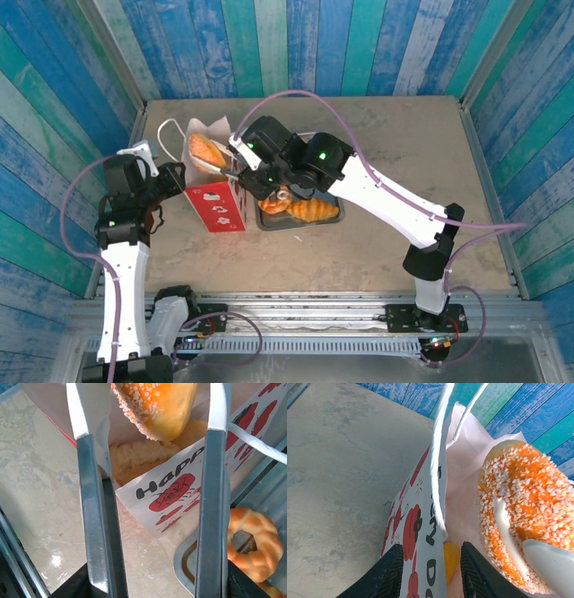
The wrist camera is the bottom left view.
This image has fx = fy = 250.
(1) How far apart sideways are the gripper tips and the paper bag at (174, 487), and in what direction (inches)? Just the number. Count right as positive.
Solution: +0.5
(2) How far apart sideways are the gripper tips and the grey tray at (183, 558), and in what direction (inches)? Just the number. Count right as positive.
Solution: +1.5
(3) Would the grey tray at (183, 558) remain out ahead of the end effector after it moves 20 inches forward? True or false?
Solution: False
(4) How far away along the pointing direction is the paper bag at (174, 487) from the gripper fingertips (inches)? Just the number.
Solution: 4.0
